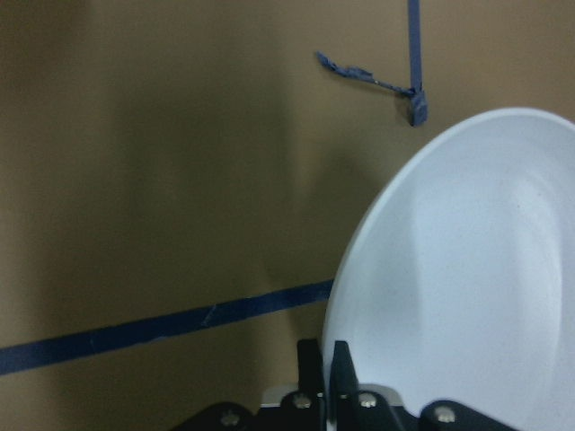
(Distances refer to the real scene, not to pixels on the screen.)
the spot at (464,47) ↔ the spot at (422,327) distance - 0.19 m
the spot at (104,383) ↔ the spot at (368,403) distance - 0.11 m
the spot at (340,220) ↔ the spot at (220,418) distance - 0.14 m
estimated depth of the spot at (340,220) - 0.22 m
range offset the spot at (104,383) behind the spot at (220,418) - 0.06 m
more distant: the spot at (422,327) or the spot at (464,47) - the spot at (464,47)
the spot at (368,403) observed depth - 0.11 m
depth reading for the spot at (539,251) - 0.22 m
